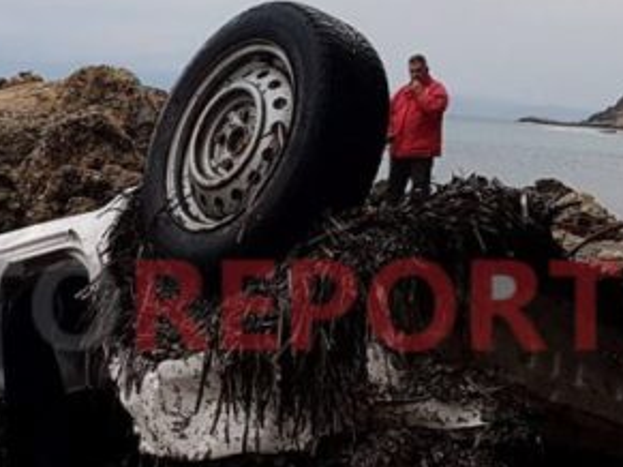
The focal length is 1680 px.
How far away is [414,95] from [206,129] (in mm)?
8464

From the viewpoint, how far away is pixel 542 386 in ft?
12.6

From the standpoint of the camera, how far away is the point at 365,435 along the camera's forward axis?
13.0ft

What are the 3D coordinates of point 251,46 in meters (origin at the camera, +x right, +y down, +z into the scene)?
(-0.17, -0.53, 4.78)

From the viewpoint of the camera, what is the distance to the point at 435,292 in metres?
3.90

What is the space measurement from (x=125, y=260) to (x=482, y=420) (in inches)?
53.6

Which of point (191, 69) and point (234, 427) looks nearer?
point (234, 427)

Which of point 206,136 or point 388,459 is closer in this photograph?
point 388,459

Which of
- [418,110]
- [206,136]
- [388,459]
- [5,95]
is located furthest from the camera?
[5,95]

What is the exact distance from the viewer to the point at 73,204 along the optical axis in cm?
1041

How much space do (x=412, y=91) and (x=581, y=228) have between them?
8.41 meters

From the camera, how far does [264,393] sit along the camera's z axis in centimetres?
413

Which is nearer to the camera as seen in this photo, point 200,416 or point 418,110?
point 200,416

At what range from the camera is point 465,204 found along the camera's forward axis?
13.2ft

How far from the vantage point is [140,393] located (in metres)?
4.43

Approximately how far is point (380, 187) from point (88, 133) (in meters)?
6.51

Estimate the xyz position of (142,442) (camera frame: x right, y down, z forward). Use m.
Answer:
(-0.45, 0.55, 4.43)

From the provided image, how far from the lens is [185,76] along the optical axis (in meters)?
4.97

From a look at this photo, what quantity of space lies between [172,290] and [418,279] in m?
0.86

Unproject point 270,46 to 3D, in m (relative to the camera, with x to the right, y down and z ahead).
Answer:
(-0.11, -0.52, 4.69)

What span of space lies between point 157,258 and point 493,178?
1.00 metres

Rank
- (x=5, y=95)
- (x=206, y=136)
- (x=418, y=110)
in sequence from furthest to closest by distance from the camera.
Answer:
(x=5, y=95) > (x=418, y=110) > (x=206, y=136)

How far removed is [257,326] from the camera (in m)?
4.13
